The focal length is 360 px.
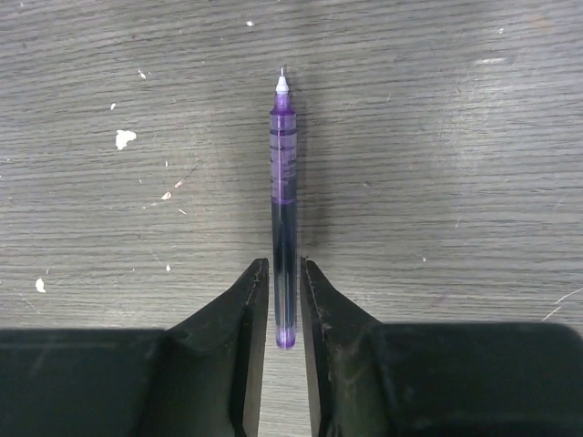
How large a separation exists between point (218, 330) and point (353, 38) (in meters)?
0.10

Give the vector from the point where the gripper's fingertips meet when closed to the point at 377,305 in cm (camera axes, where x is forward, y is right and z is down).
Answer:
(1.2, 4.3, 2.0)

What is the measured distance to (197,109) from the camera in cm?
13.4

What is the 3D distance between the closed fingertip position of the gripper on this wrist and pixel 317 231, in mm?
21

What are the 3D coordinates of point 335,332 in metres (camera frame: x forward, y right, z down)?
(0.074, 0.010, 0.023)

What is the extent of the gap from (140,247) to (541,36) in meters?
0.17

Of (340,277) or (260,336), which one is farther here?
(340,277)

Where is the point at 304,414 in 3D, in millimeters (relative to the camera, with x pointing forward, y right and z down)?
(205, 10, 111)

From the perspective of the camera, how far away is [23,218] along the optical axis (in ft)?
0.56

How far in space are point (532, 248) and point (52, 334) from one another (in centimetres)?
15.7

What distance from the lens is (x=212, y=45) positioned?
0.404ft

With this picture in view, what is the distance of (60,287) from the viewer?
0.19m

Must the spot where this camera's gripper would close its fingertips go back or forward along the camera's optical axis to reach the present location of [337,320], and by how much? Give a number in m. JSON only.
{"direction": "back", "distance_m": 0.066}

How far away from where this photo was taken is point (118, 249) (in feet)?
0.56

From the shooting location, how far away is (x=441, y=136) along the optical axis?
125 mm

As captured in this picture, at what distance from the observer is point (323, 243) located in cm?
15.2

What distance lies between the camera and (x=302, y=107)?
128mm

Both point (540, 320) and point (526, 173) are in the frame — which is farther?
point (540, 320)

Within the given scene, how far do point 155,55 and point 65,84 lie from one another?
4.1cm

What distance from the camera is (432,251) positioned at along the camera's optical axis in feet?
0.48

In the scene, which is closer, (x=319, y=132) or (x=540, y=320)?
(x=319, y=132)

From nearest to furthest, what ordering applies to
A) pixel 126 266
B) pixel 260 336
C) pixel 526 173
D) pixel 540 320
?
pixel 260 336
pixel 526 173
pixel 540 320
pixel 126 266

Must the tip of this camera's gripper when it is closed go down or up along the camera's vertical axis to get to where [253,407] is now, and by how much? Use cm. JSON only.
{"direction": "down", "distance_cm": 2.6}

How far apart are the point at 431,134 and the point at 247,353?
97mm

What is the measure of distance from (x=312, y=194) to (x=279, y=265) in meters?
0.03

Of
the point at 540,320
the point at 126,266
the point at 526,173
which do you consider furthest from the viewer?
the point at 126,266

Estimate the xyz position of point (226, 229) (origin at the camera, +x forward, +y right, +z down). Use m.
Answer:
(0.156, -0.026, 0.003)
